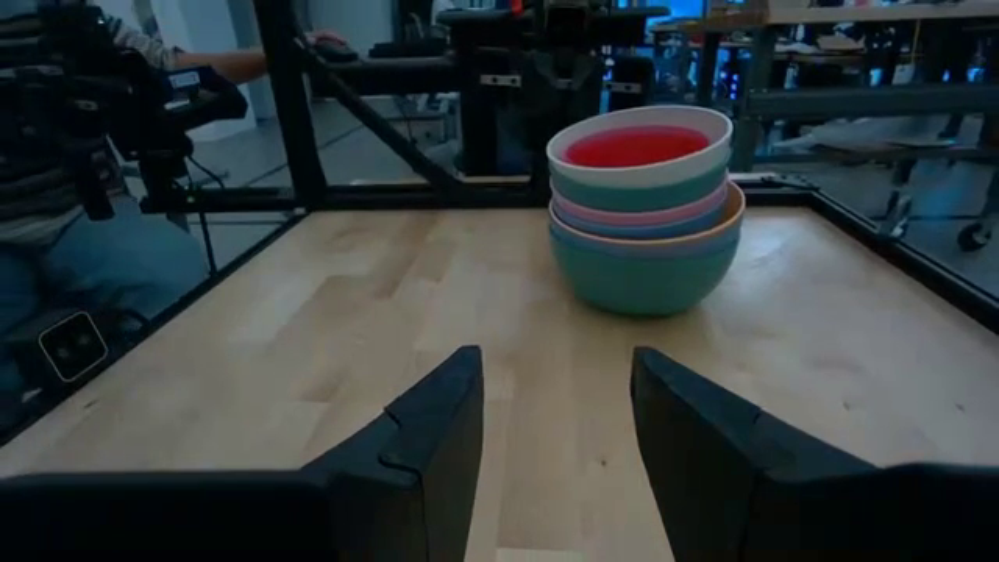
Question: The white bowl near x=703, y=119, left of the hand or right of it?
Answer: Right, as far as I can tell.

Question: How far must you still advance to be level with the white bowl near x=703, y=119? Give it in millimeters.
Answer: Approx. 364 mm.

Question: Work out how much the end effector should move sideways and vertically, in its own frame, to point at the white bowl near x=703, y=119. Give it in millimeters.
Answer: Move 162 mm to the right and 35 mm up.

